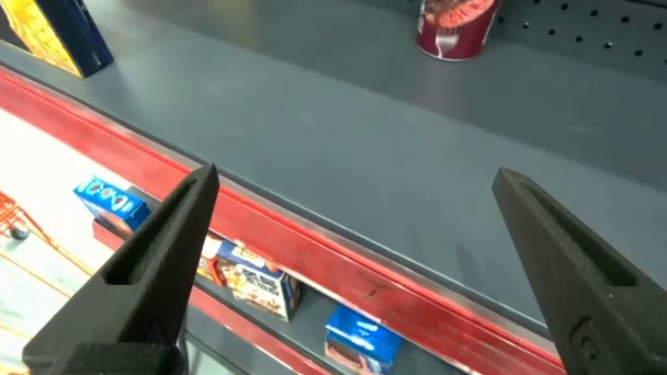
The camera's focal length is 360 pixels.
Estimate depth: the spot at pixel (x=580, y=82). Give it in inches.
14.8 inches

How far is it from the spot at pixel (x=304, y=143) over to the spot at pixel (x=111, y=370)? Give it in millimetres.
256 millimetres

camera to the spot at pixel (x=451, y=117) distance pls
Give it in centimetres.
32.9 centimetres

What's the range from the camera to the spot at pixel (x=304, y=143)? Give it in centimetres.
30.4 centimetres

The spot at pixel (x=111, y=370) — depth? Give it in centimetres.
5.7 centimetres

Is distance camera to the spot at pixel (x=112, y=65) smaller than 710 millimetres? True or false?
True

